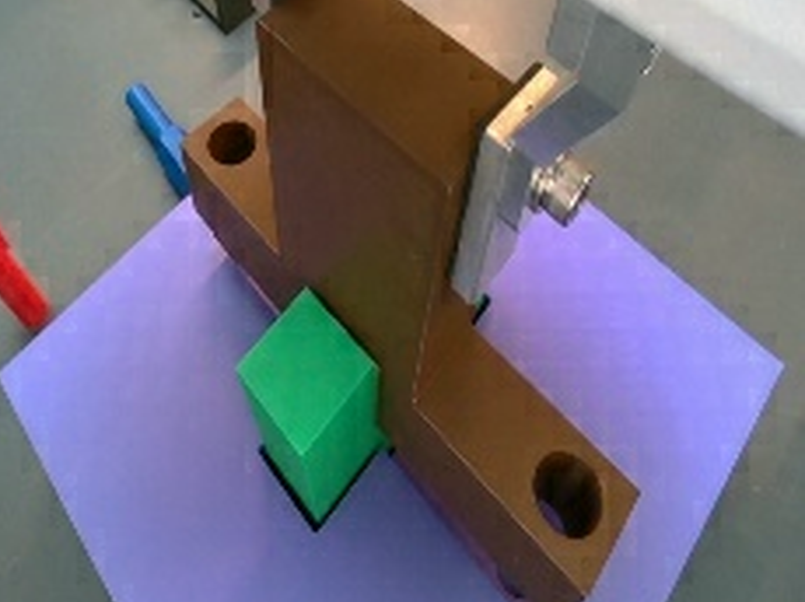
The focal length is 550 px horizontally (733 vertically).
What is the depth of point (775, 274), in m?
0.296
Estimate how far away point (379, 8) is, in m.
0.144
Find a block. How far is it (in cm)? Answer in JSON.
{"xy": [313, 390], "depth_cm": 16.5}
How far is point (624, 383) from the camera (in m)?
0.218
